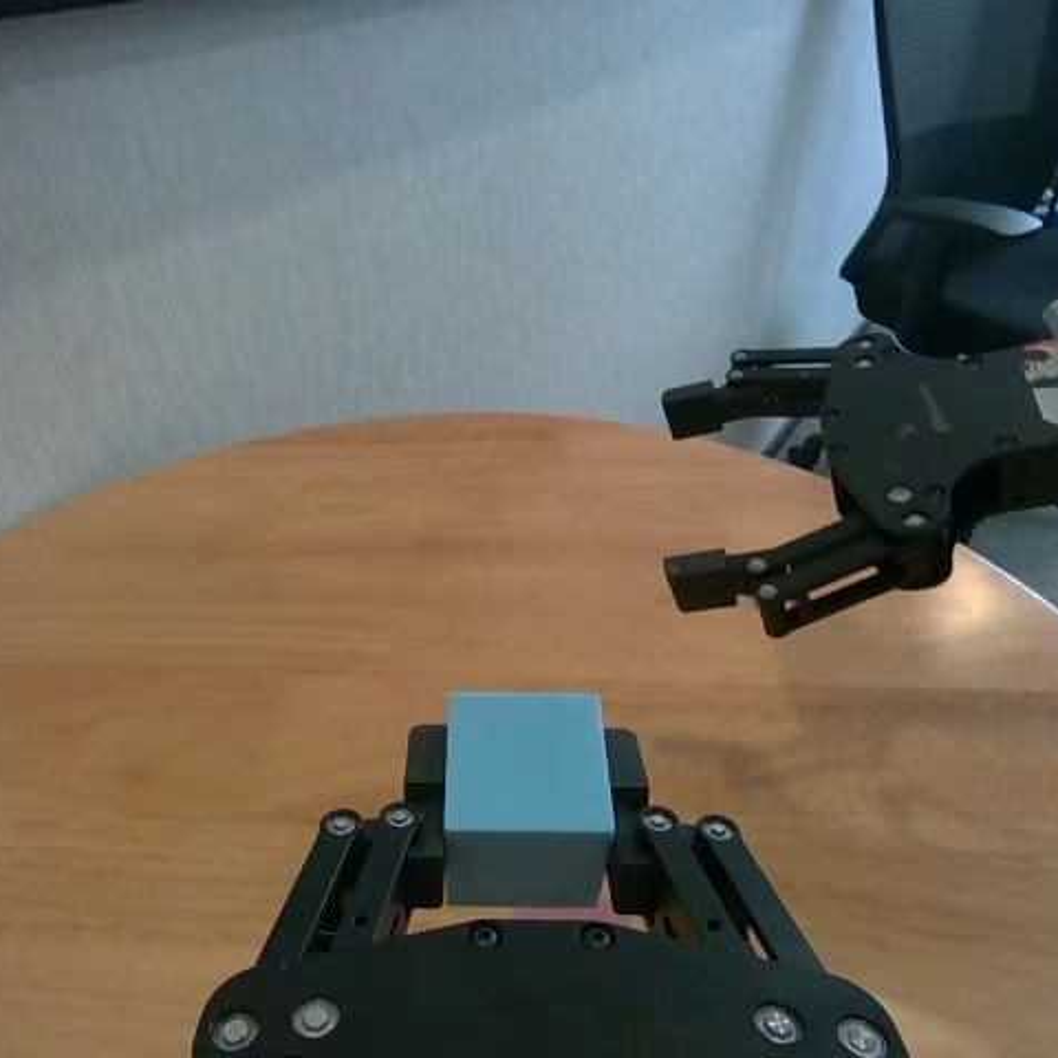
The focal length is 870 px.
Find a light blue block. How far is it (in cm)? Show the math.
Pixel: (530, 821)
Endpoints: (446, 800), (609, 800)
Size in pixels = 609 - 446 = 163 px
True size ≈ 2.9 cm
Depth = focal length * true size / size in pixels = 870 * 2.9 / 163 = 15.5 cm
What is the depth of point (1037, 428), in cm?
23.2
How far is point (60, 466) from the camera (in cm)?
50.1
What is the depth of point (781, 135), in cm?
137.8
